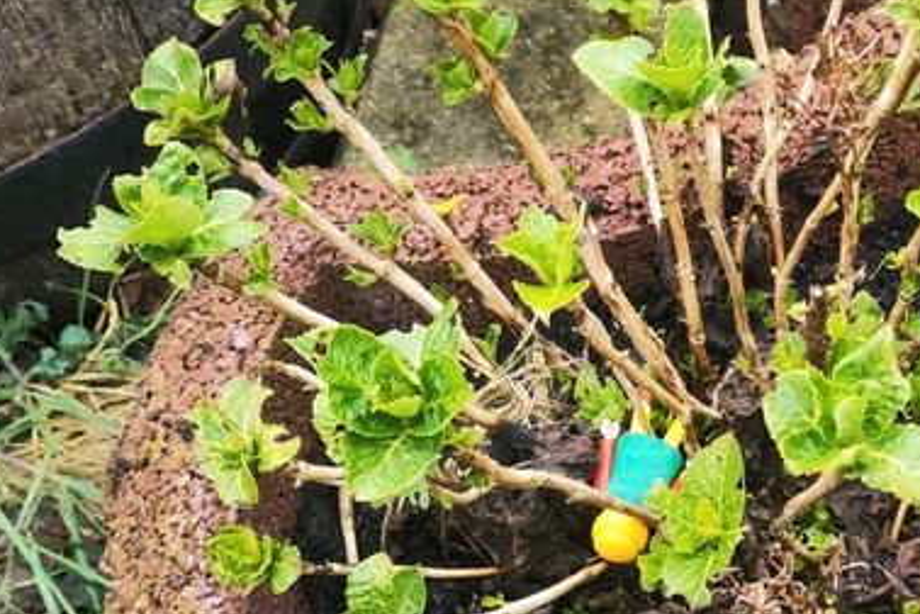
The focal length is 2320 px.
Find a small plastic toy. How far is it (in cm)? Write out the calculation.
Location: (631, 483)
Edge pixels: (609, 561), (641, 415)
Apparent span = sqrt((641 - 609)**2 + (561 - 415)**2) = 149 px
Actual span ~ 5.5 cm
Depth = focal length * actual span / apparent span = 2320 * 5.5 / 149 = 85.6 cm
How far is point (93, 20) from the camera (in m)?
1.211
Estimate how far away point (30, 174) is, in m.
1.235
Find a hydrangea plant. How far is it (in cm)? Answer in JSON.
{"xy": [668, 376], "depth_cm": 89.9}
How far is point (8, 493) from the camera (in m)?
1.273
